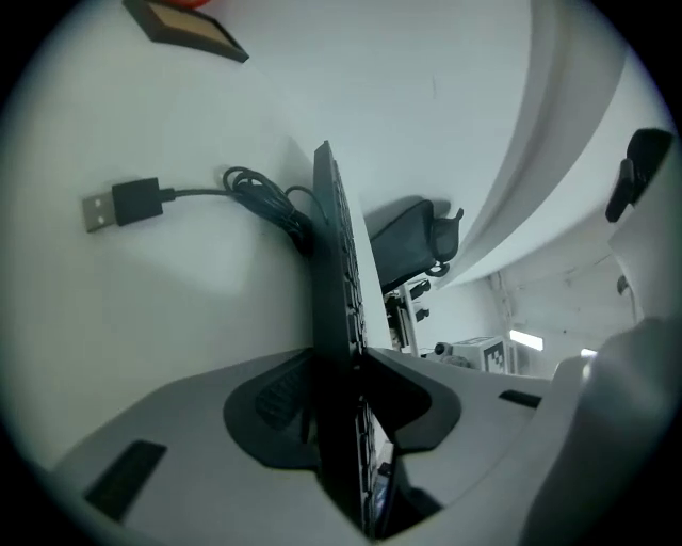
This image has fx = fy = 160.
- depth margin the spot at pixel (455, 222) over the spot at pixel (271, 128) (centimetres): 50.9
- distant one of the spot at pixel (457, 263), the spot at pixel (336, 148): spot at pixel (457, 263)
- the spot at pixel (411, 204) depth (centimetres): 62.5
